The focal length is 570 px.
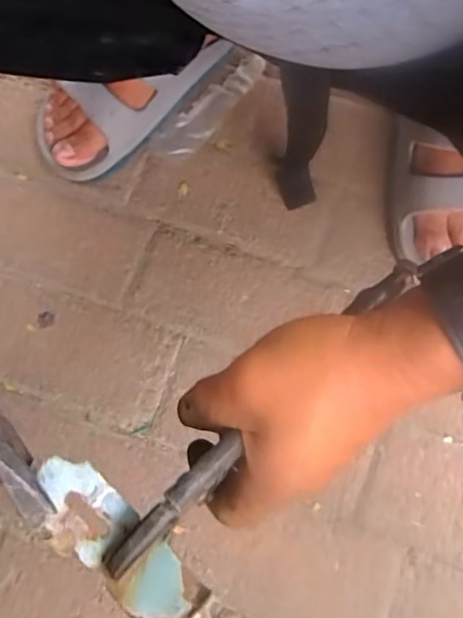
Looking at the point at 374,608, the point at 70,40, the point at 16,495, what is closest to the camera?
the point at 16,495

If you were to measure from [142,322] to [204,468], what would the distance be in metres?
0.319

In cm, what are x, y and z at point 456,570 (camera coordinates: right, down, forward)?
(19.3, 22.3, 50.5)

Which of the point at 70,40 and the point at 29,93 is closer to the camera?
the point at 70,40

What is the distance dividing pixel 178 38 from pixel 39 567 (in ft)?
1.608

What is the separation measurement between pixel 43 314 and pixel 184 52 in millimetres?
287

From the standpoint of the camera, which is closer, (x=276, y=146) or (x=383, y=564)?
(x=383, y=564)

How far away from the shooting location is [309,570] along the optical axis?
505mm

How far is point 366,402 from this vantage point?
242 mm

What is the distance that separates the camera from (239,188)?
584 millimetres

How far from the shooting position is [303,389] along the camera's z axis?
0.796 ft

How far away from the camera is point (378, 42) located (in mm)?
264

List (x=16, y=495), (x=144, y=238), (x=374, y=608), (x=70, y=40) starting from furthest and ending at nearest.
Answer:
(x=144, y=238) > (x=374, y=608) > (x=70, y=40) > (x=16, y=495)

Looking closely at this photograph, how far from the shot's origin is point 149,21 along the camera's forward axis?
49.3 centimetres

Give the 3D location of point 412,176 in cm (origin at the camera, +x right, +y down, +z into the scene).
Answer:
(17.4, -12.8, 53.5)

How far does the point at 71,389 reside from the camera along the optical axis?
0.548 meters

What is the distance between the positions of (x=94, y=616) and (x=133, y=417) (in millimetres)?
162

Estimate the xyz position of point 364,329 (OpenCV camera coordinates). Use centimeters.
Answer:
(5.7, 0.8, 24.5)

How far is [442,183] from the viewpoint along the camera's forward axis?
0.522 metres

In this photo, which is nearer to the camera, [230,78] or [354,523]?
[354,523]

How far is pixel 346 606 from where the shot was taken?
498 millimetres

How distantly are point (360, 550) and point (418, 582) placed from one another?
5.4 centimetres

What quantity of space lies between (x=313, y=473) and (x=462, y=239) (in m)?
0.360
